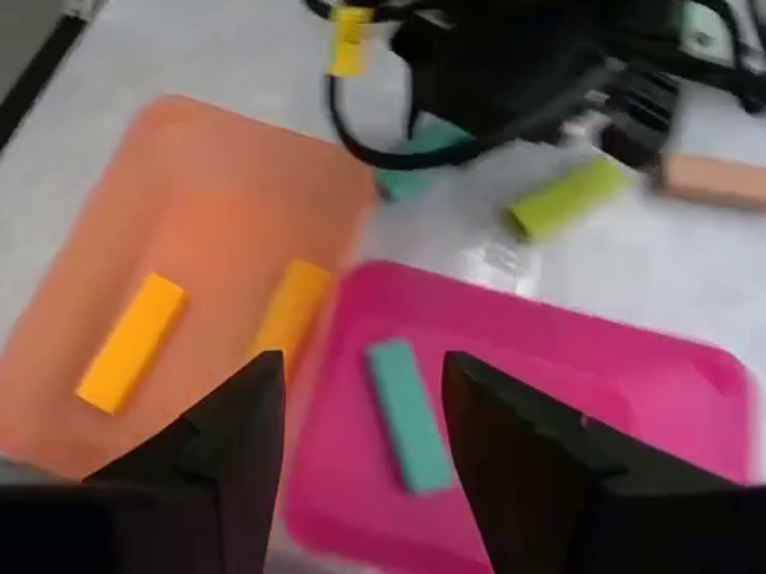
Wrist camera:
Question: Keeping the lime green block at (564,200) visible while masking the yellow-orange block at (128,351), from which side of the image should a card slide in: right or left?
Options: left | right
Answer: left

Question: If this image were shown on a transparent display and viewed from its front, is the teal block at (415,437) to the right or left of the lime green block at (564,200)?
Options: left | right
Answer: left

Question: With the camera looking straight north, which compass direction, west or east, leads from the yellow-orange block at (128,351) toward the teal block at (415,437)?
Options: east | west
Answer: east

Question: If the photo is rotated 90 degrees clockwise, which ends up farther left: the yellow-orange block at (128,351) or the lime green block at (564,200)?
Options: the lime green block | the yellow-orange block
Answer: the yellow-orange block

